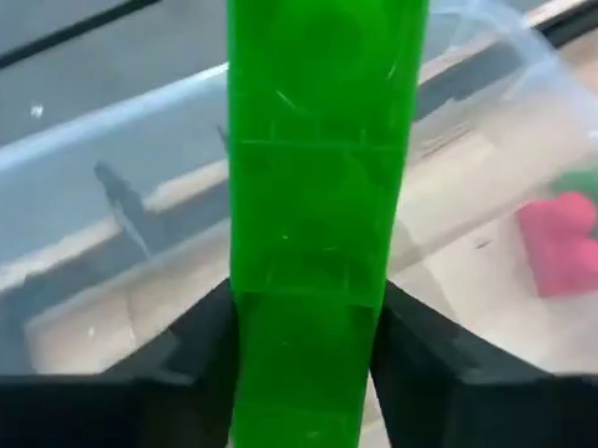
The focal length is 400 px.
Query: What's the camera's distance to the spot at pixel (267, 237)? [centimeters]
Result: About 8 centimeters from the camera.
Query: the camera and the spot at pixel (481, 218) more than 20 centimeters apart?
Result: yes
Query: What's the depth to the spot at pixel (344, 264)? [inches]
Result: That's 3 inches.
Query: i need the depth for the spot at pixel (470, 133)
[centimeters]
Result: 33 centimeters.
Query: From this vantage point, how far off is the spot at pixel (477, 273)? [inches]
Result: 11 inches, roughly.
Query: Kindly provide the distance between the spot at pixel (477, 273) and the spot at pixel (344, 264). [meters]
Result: Estimated: 0.24 meters.
